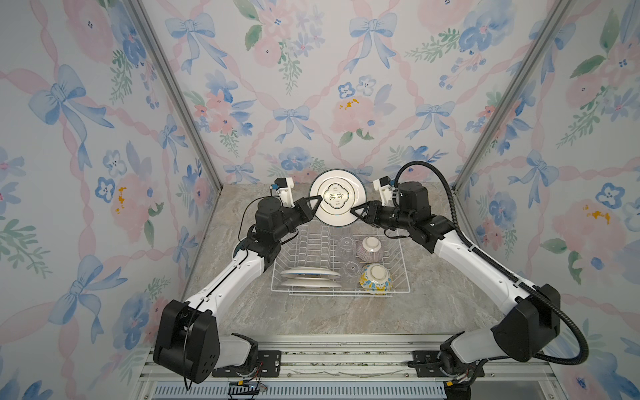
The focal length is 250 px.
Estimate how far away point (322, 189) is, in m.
0.765
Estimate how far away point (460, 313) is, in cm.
85.7
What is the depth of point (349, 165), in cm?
117.0
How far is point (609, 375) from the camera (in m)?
0.596
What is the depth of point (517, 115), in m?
0.883
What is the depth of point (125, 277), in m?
0.668
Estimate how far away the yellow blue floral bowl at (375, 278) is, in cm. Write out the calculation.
Opposite edges: (375, 263), (375, 294)
Physical size ≈ 10.6 cm
Apparent size = 294 − 263 = 31 px
Depth = focal length × physical size ÷ apparent size = 250 × 10.6 ÷ 31 = 85.5 cm
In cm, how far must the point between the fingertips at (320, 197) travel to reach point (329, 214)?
5.9
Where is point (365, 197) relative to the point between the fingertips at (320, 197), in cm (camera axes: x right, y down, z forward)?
14.0, 0.0, -0.8
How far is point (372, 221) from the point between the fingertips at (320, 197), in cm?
18.9
